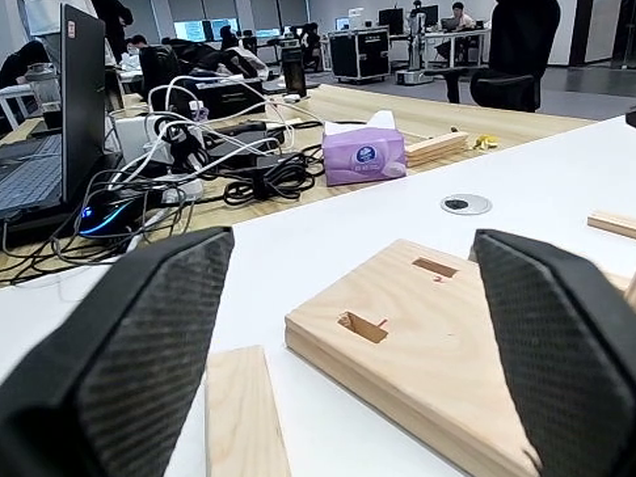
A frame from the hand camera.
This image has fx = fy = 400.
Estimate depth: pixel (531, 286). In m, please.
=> 0.068 m.
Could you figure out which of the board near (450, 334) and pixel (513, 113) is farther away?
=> Pixel (513, 113).
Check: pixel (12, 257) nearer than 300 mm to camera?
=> No.
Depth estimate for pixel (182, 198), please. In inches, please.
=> 21.0 in.
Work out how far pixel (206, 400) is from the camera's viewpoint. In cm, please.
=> 22.8 cm.
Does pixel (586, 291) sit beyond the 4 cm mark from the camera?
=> Yes.
